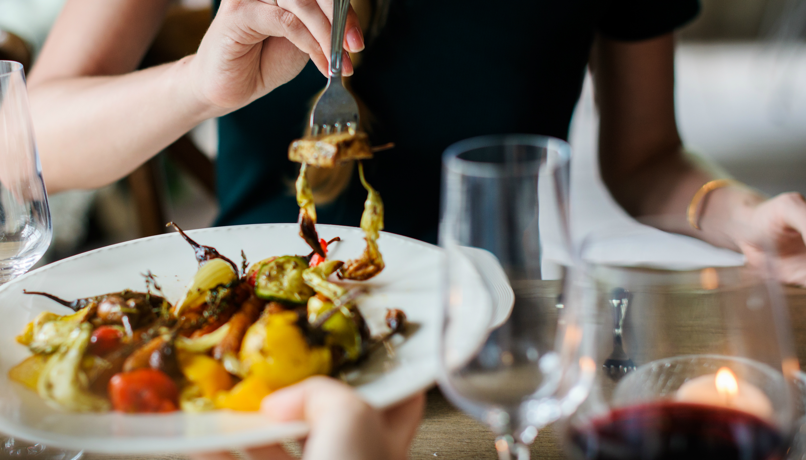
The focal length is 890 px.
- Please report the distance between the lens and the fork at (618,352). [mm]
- Looks like 452 mm.
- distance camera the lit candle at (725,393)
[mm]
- The depth is 431 mm.
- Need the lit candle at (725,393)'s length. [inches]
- My estimate is 1.8 in.
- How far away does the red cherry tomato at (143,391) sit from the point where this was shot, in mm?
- Roughly 485 mm from the viewpoint.
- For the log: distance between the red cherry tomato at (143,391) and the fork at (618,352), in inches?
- Estimated: 10.1 in.
